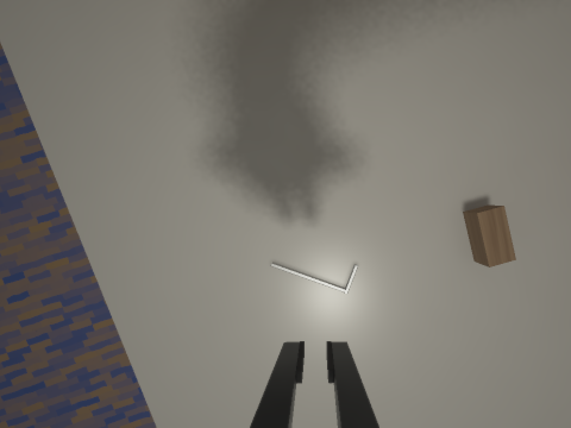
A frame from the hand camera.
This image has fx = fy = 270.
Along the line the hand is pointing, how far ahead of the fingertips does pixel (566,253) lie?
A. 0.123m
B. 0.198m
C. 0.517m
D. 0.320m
A.
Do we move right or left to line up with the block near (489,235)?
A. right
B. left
A.
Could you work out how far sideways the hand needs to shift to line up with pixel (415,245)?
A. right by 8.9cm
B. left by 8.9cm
A.
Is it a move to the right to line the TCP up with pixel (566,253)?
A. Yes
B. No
A.
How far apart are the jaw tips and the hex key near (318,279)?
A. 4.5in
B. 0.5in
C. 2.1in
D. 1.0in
A.
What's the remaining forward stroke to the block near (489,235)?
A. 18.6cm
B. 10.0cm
B.
